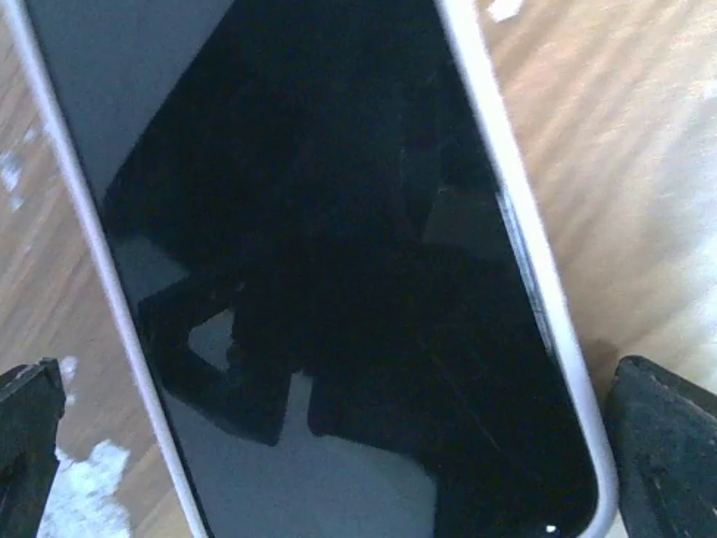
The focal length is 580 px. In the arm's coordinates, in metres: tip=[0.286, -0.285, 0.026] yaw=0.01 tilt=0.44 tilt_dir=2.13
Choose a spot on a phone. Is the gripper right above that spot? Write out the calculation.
Phone: at (243, 12)
Going straight down, the gripper lands at: (337, 382)
Error right in the image ≈ -0.014 m
Error up in the image ≈ 0.064 m
Image right, in the arm's axes = (cos(yaw), sin(yaw)) = (cos(0.01), sin(0.01)) = (1.000, 0.010)
Image up, in the arm's axes = (-sin(yaw), cos(yaw)) = (-0.010, 1.000)
Move = error right × image right + error up × image up = -0.014 × (1.000, 0.010) + 0.064 × (-0.010, 1.000) = (-0.015, 0.064) m
Target = tip + move = (0.286, -0.285) + (-0.015, 0.064) = (0.271, -0.221) m
Distance to move = √((-0.015)² + 0.064²) = 0.066 m
Lined up (within 0.02 m)? 0.066 ≥ 0.02, so no
